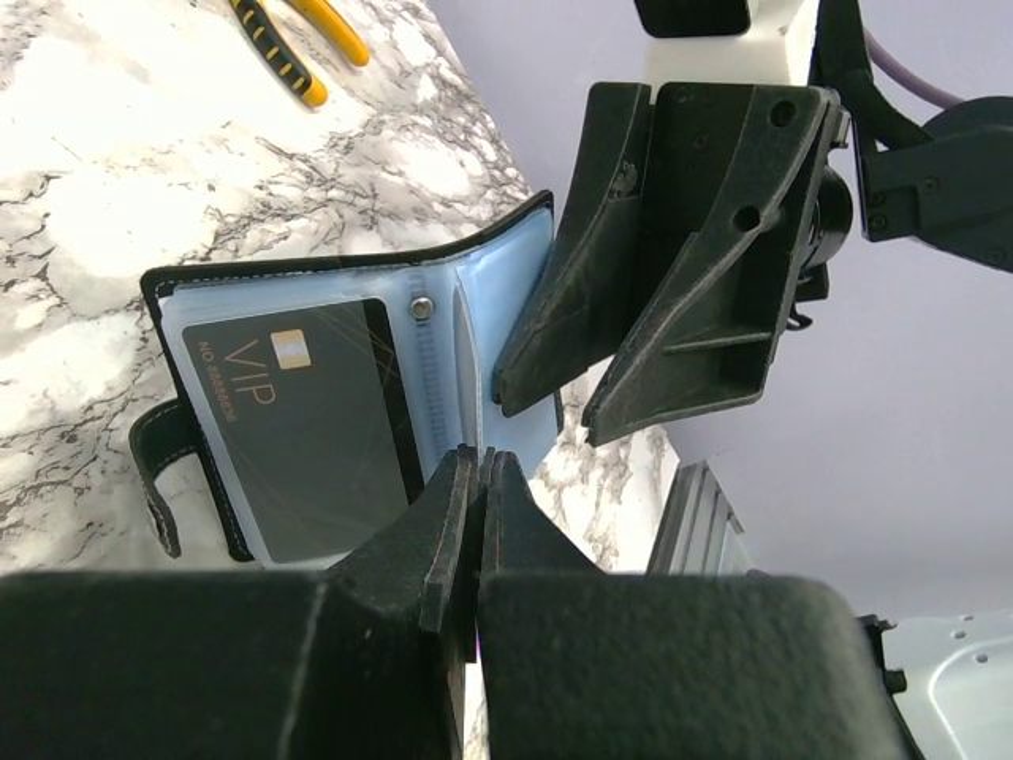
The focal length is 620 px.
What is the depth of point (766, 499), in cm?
63.8
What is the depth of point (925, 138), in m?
0.24
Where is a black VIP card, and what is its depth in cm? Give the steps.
Position in the image: (304, 391)
Opposite edges: (227, 448), (407, 408)
Span in the image = sqrt((407 - 227)**2 + (448 - 408)**2) = 184 px
Physical span ~ 5.5 cm
Depth = focal length * physical span / span in the image = 620 * 5.5 / 184 = 18.5 cm
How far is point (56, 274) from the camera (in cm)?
20.3
